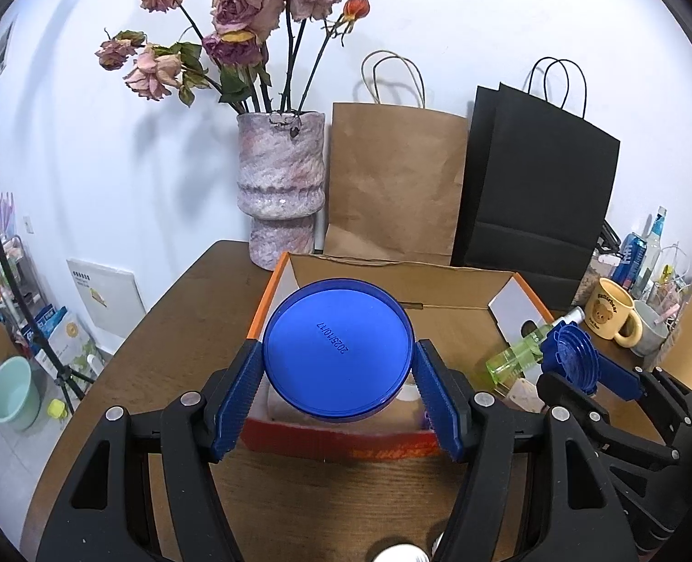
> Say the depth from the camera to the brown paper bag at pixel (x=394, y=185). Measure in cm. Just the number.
38.1
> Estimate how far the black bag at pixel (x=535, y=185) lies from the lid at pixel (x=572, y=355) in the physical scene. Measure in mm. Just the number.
279
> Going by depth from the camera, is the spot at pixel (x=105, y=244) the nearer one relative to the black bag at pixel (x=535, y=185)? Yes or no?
No
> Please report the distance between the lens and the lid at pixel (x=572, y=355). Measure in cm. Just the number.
13.1
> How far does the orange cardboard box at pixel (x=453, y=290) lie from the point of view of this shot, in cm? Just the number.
36.8
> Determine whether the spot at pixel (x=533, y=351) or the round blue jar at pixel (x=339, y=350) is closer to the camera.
round blue jar at pixel (x=339, y=350)
